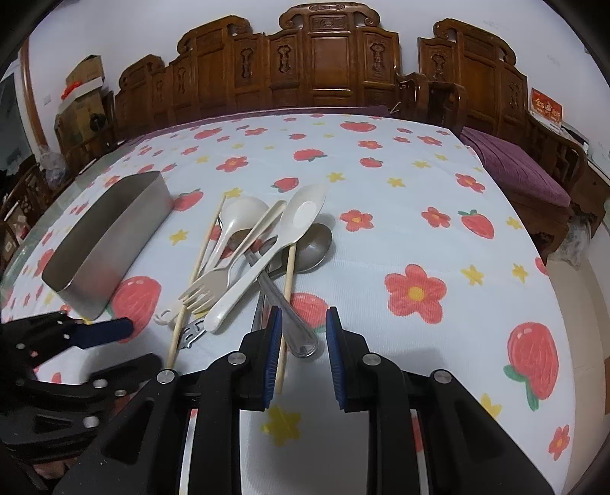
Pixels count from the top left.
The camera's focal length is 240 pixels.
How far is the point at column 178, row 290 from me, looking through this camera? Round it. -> Approximately 19 centimetres
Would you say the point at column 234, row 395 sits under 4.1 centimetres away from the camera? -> No
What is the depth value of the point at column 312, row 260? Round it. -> Approximately 19 centimetres
